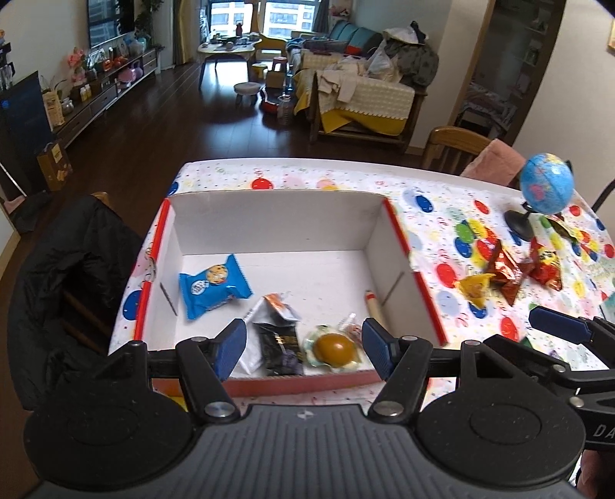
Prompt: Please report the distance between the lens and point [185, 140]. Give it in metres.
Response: 1.952 metres

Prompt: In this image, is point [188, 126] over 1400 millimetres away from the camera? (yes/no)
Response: Yes

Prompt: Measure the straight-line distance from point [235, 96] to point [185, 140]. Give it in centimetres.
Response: 104.1 centimetres

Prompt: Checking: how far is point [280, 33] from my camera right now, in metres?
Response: 3.582 metres

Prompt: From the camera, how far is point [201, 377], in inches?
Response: 2.9 inches

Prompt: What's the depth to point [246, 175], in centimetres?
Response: 52.7 centimetres

